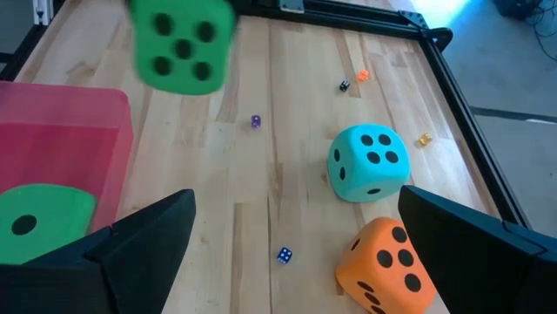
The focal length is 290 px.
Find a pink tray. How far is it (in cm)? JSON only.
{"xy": [66, 135], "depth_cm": 36.6}
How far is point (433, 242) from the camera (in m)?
0.09
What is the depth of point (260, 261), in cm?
33.2
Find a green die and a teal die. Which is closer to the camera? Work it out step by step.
Green die: at (184, 27), depth ~ 22.9 cm
Teal die: at (368, 162), depth ~ 33.7 cm
Depths: 22.9 < 33.7
Closer: green die
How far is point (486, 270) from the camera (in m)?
0.07
